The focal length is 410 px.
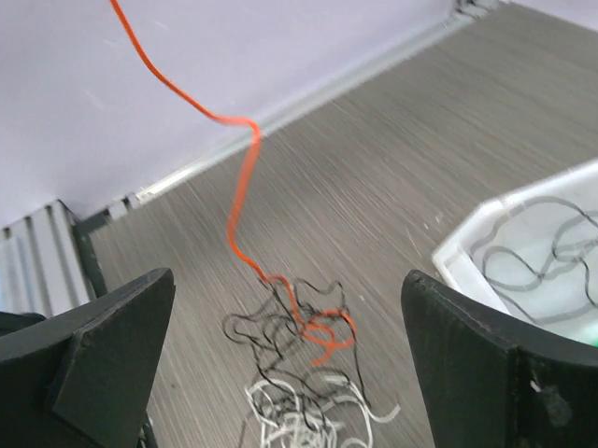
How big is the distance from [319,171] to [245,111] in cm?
20.3

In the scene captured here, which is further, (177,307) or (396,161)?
(396,161)

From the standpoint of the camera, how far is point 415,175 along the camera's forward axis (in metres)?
0.455

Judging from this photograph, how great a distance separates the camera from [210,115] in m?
0.587

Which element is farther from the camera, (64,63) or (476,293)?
(64,63)

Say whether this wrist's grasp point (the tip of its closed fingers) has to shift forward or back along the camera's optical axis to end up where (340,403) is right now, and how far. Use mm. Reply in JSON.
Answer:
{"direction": "forward", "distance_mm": 177}

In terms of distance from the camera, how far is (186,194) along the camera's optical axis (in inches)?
19.97

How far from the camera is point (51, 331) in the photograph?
8.5 cm

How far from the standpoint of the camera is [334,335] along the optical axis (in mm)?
362

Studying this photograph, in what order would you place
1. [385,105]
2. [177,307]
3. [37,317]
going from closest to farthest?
[37,317] < [177,307] < [385,105]

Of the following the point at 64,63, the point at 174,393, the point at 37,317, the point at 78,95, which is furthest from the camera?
the point at 78,95

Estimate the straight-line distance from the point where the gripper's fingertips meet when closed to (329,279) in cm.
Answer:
25.3

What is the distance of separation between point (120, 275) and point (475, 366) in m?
0.433

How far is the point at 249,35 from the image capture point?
21.54 inches

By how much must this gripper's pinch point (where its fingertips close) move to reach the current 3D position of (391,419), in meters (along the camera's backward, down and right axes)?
(-0.163, 0.132, 0.078)

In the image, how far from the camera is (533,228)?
1.163 feet

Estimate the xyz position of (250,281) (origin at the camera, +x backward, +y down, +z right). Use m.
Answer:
(-0.412, 0.059, -0.049)

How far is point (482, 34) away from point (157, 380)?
0.624 metres

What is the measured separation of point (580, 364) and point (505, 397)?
21mm

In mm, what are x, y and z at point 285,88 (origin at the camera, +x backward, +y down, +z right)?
(-635, -213, -21)

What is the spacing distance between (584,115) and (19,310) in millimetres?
675

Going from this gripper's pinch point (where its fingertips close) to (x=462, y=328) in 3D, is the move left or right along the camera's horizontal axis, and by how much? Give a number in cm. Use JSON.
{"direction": "right", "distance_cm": 4.4}

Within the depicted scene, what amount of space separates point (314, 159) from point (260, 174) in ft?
0.229

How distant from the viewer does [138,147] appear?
0.563m

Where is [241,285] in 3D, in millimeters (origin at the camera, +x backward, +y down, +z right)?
(-412, 63, -59)

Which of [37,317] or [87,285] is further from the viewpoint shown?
[87,285]

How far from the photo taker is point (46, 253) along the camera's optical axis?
49.0cm
